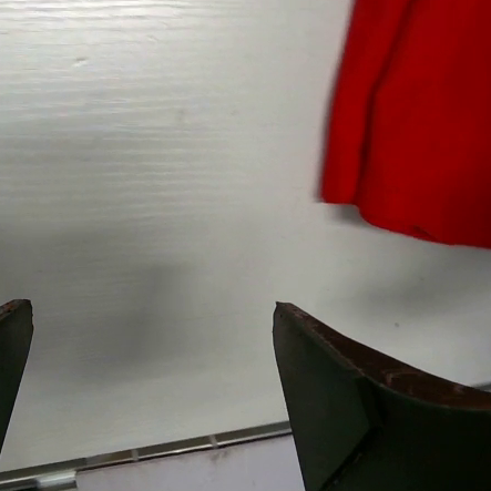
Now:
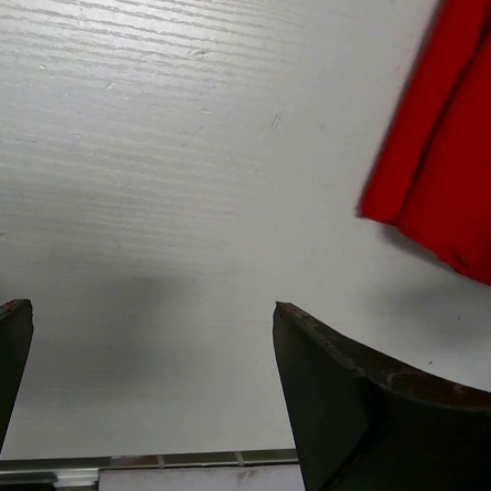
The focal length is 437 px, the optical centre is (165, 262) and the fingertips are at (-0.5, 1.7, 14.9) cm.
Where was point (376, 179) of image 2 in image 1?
[328, 162]
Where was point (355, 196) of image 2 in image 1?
[311, 182]
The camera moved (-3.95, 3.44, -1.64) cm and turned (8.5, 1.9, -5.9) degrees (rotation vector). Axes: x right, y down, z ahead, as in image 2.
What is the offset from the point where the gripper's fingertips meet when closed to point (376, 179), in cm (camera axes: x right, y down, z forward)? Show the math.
Same point in image 1: (328, 162)
Lens distortion: small
Corrected for the turn = (328, 162) rotated by (-8.5, -1.9, 5.9) degrees = (315, 245)
Disparity in y = 245 - 179 = 66 px
Pixels from centre = 245 - 262 = -17 px
Depth = (focal length * move down - pixels from centre * move ahead) / disparity = (437 * 3.44 - (-17) * (-1.64)) / 66 = (1503.28 - 27.88) / 66 = 1475.4 / 66 = 22.4 cm
Right of the camera = (x - centre x) * depth / focal length = (376 - 165) * 22.4 / 437 = 10.8 cm
Down from the camera = (y - centre y) * depth / focal length = (179 - 262) * 22.4 / 437 = -4.3 cm
From the fingertips = (right, down, depth) - fingertips = (10.8, -4.3, 22.4) - (-0.5, 1.7, 14.9) = (11.3, -6.0, 7.5) cm
If I closed now, would that point be between the fingertips? no
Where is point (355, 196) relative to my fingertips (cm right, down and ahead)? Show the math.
Same point in image 1: (311, 182)
Lens distortion: small
Corrected for the turn = (311, 182) rotated by (-8.5, -1.9, 5.9) degrees = (297, 262)
Disparity in y = 262 - 196 = 66 px
Pixels from centre = 262 - 262 = 0 px
Depth = (focal length * move down - pixels from centre * move ahead) / disparity = (437 * 3.44 - 0 * (-1.64)) / 66 = (1503.28 - 0) / 66 = 1503.28 / 66 = 22.8 cm
Right of the camera = (x - centre x) * depth / focal length = (355 - 165) * 22.8 / 437 = 9.9 cm
Down from the camera = (y - centre y) * depth / focal length = (196 - 262) * 22.8 / 437 = -3.4 cm
From the fingertips = (right, down, depth) - fingertips = (9.9, -3.4, 22.8) - (-0.5, 1.7, 14.9) = (10.4, -5.1, 7.9) cm
If I closed now, would that point be between the fingertips? no
